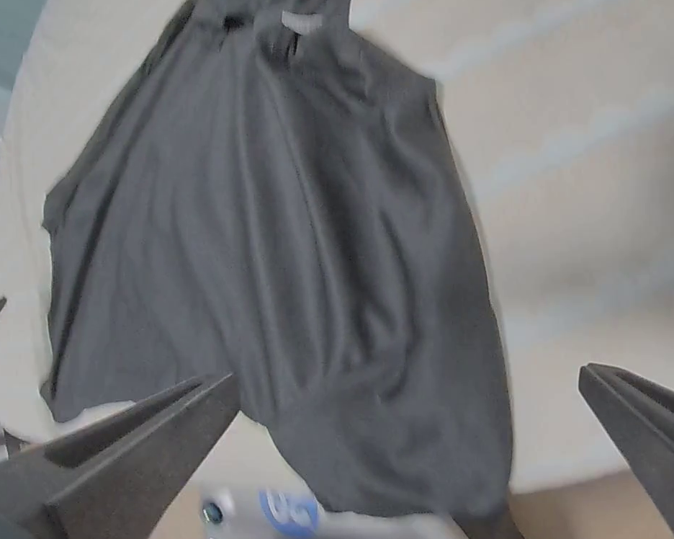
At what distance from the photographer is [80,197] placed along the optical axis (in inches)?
17.21

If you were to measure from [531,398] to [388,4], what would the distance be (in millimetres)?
263

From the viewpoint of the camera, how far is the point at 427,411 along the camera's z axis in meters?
0.189

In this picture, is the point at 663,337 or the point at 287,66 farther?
the point at 287,66

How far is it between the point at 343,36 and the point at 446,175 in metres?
0.115

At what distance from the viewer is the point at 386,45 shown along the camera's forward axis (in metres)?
0.218

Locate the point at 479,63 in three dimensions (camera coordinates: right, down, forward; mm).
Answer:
(82, -119, 184)

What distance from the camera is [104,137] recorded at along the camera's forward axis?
0.415m

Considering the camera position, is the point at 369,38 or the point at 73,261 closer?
the point at 369,38

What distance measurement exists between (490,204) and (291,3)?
223 millimetres

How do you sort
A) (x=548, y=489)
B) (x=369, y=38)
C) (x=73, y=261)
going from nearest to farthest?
(x=548, y=489) < (x=369, y=38) < (x=73, y=261)

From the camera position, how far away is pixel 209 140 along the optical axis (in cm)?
30.0

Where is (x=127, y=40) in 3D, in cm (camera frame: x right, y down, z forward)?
(-31.1, -30.3, 43.6)

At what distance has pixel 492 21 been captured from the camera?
0.589 feet

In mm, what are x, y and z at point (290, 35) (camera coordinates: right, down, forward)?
(-40, -171, 245)

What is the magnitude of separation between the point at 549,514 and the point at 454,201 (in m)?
0.174

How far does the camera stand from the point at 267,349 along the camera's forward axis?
24.5 cm

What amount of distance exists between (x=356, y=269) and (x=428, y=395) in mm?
79

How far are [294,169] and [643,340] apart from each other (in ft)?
0.736

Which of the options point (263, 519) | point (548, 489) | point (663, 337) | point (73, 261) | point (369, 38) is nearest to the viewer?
point (663, 337)

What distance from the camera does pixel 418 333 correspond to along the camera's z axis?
7.65 inches

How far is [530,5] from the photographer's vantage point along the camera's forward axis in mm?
166
